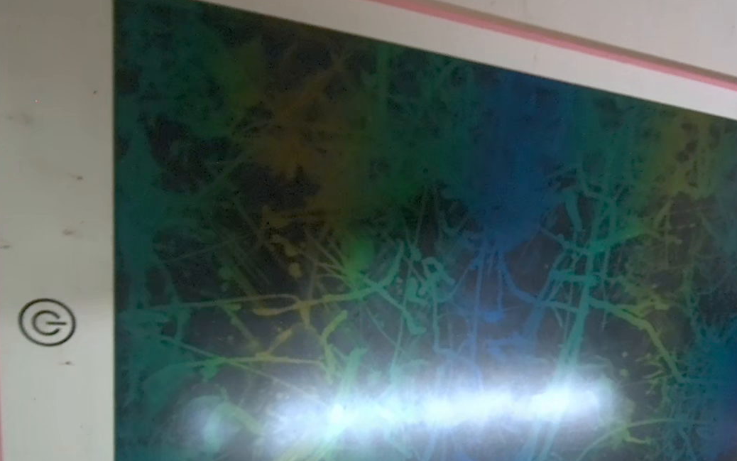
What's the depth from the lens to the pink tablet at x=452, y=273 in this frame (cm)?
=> roughly 16 cm
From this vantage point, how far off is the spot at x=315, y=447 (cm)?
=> roughly 16 cm
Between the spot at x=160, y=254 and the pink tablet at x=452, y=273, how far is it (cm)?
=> roughly 9 cm
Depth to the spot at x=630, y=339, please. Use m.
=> roughly 0.16 m
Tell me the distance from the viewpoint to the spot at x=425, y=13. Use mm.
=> roughly 145 mm
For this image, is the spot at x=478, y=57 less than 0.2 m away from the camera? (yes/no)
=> yes
